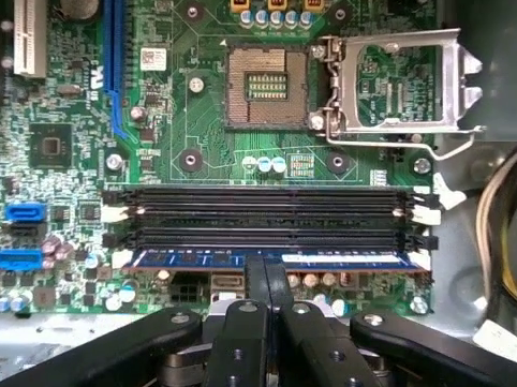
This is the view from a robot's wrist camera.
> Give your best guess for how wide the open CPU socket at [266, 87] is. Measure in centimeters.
4.0 cm wide.
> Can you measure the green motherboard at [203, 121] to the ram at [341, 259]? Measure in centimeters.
It's about 9.5 cm.
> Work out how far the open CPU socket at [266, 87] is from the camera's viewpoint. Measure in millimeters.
Close to 215 mm.
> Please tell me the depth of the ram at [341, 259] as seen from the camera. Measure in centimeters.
I'd say 19.7 cm.
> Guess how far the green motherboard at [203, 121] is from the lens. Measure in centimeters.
21.6 cm.
